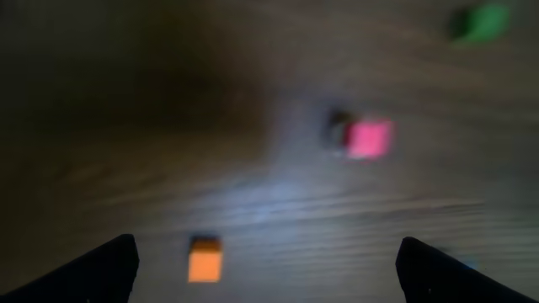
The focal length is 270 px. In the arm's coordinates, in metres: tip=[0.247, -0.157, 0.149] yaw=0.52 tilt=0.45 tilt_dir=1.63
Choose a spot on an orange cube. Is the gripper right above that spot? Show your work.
Orange cube: pixel (206, 249)
Spot straight below the gripper: (239, 179)
Error right in the image ≈ -0.029 m
Error up in the image ≈ -0.061 m
Image right, in the arm's axes = (cos(yaw), sin(yaw)) = (cos(0.52), sin(0.52)) = (0.868, 0.497)
Image up, in the arm's axes = (-sin(yaw), cos(yaw)) = (-0.497, 0.868)
Move = error right × image right + error up × image up = -0.029 × (0.868, 0.497) + (-0.061) × (-0.497, 0.868) = (0.005, -0.067) m
New position = tip + move = (0.247, -0.157) + (0.005, -0.067) = (0.252, -0.224) m
Length of the move = √(0.005² + (-0.067)²) = 0.067 m
Lined up (within 0.02 m)? 0.067 ≥ 0.02, so no
